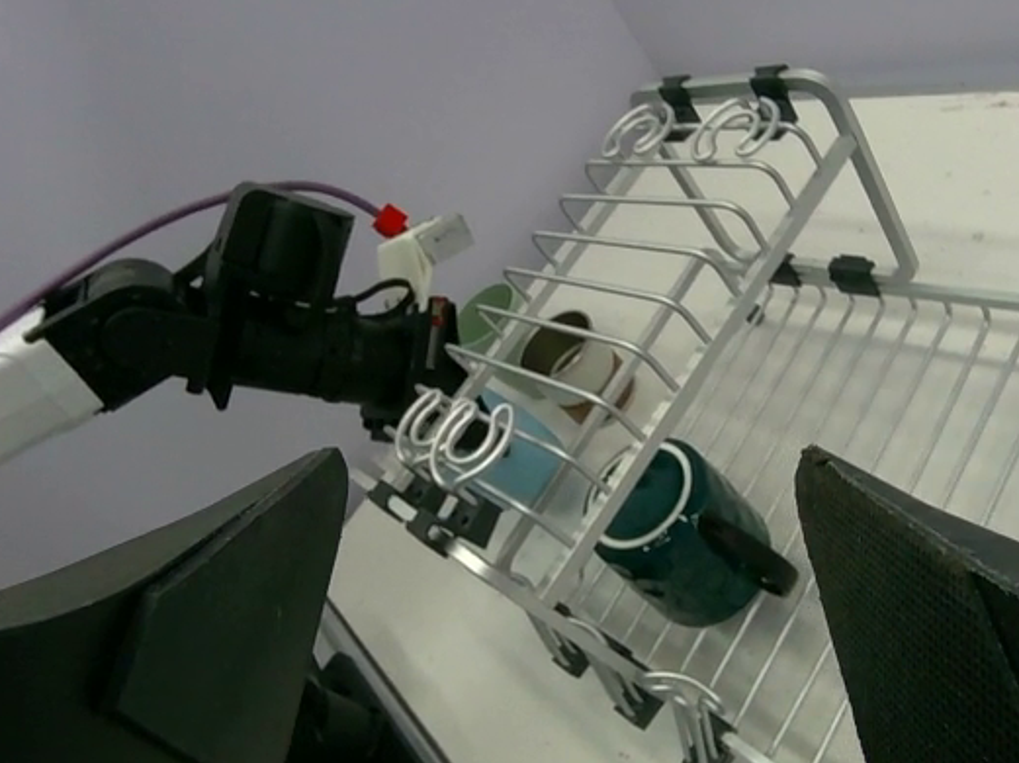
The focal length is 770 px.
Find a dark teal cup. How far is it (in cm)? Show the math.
Pixel: (685, 540)
Edge pixels: (648, 600), (741, 500)
Apparent span = √((741 - 648)² + (600 - 500)²) = 137 px
Physical span ≈ 7.9 cm
Distance = focal length × physical span / apparent span = 770 × 7.9 / 137 = 44.4 cm
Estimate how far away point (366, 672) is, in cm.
66.2
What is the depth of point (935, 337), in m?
0.541
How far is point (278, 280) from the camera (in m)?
0.434
